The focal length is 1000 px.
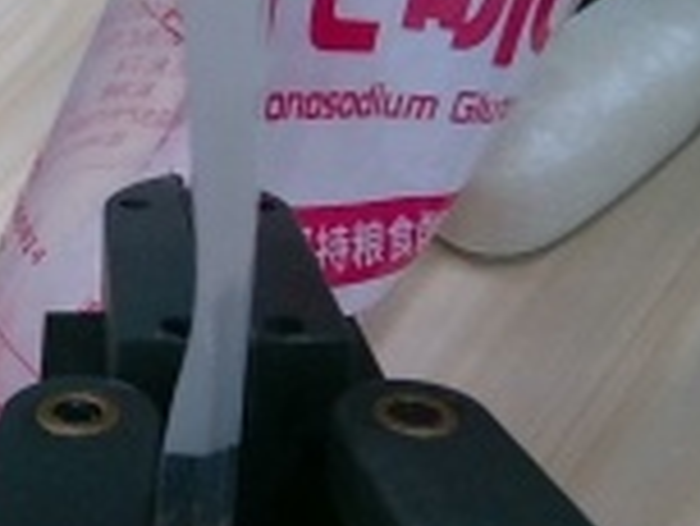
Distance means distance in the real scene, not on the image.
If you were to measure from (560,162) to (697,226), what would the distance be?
0.131ft

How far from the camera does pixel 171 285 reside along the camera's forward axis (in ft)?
0.300

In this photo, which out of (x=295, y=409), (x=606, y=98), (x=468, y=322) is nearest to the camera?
(x=295, y=409)

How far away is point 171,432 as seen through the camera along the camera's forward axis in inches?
3.25

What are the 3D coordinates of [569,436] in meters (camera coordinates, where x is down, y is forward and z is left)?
(0.032, 0.199, -0.039)

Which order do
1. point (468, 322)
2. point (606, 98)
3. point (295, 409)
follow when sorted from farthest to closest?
1. point (468, 322)
2. point (606, 98)
3. point (295, 409)

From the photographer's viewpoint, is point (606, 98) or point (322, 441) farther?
point (606, 98)

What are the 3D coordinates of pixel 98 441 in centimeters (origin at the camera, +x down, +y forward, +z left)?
(1.3, 7.1, 1.8)

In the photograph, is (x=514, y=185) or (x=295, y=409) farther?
(x=514, y=185)

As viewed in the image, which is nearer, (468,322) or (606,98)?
(606,98)

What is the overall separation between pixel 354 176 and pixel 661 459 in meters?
0.099

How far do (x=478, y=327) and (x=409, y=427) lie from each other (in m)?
0.137

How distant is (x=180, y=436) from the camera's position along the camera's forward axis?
0.083 metres

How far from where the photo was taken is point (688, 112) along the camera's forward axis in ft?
0.709

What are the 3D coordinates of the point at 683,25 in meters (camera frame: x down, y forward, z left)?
(-0.042, 0.192, -0.057)

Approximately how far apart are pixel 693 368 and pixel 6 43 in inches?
7.94

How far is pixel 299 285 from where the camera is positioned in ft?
0.295

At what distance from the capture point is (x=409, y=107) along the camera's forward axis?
125mm

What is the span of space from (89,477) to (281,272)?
31 millimetres

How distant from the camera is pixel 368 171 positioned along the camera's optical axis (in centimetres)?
12.8

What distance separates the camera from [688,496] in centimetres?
19.1

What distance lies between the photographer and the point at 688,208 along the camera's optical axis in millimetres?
226
